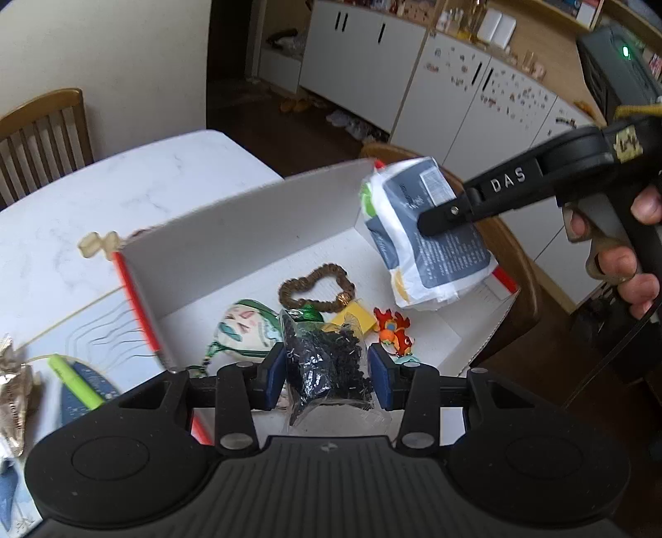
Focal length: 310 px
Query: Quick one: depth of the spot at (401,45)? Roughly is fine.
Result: I'd estimate 59 in.
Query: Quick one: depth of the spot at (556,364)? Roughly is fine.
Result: I'd estimate 51 in.
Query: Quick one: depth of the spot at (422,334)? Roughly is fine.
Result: I'd estimate 13 in.
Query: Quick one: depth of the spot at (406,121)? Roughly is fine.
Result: I'd estimate 70 in.
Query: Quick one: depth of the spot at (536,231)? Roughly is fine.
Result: I'd estimate 59 in.
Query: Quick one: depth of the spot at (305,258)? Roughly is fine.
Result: I'd estimate 14 in.
